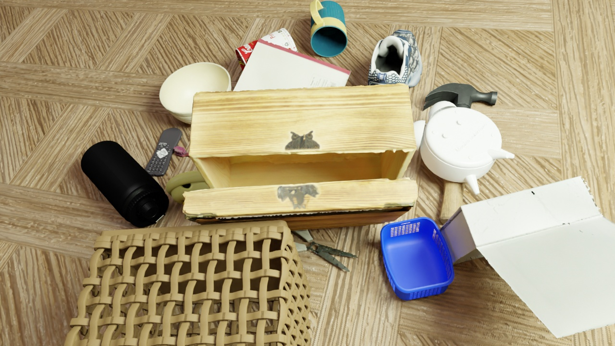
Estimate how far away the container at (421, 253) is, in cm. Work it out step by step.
Opposite edges: (409, 219), (425, 297)
Real size across the line of sight ~ 12.2 cm
Size in pixels = sqrt((425 - 409)**2 + (297 - 219)**2) = 80 px
Focal length ~ 440 px
Depth = focal length * real size / size in pixels = 440 * 12.2 / 80 = 67.1 cm
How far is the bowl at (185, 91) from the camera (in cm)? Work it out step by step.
Opposite edges: (167, 110), (221, 65)
Real size across the line of sight ~ 14.9 cm
Size in pixels = sqrt((221 - 167)**2 + (110 - 65)**2) = 70 px
Depth = focal length * real size / size in pixels = 440 * 14.9 / 70 = 93.7 cm
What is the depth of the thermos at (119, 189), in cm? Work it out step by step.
Opposite edges: (88, 148), (160, 218)
Real size across the line of sight ~ 18.7 cm
Size in pixels = sqrt((160 - 88)**2 + (218 - 148)**2) = 100 px
Depth = focal length * real size / size in pixels = 440 * 18.7 / 100 = 82.3 cm
